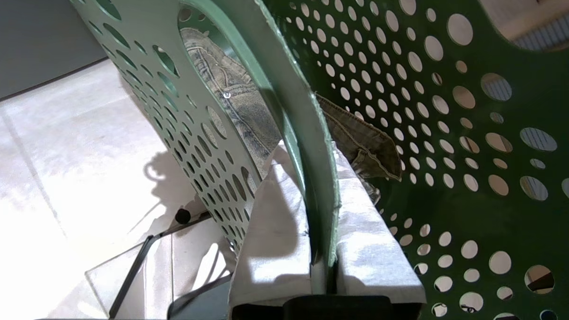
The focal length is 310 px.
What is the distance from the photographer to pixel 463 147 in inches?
7.81

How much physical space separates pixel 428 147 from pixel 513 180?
0.180ft

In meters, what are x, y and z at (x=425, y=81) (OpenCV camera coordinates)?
(0.091, -0.051, 0.201)

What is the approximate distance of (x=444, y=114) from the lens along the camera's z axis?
0.659 ft

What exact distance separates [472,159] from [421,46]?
7.8cm

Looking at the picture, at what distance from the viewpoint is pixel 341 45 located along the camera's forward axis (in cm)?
25.0

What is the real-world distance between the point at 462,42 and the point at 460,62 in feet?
0.036

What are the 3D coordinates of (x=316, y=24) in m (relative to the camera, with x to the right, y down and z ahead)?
(0.027, -0.114, 0.261)

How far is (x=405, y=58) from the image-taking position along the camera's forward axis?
0.675 feet

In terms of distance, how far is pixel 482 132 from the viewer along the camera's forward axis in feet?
0.607

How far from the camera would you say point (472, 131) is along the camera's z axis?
19.0 centimetres

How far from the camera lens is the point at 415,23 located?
190 millimetres

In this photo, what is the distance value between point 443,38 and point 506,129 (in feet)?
0.207

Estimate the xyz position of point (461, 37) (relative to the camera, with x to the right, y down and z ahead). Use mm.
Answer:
(99, -69, 174)

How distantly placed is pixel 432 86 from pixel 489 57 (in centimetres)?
3.4

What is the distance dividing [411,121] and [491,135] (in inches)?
2.20

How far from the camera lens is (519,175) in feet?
0.595

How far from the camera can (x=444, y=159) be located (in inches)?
8.43
